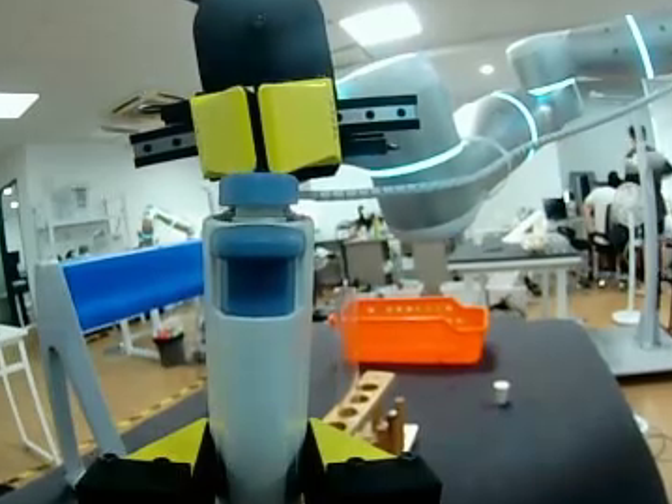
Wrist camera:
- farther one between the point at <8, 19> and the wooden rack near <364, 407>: The point at <8, 19>.
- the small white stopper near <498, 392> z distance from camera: 50 centimeters.
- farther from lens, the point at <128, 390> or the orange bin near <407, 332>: The point at <128, 390>.
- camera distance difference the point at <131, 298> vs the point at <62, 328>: 8 centimeters.
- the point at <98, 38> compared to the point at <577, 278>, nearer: The point at <98, 38>.
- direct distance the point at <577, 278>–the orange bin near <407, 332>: 456 centimeters.
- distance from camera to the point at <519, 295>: 293 centimeters.
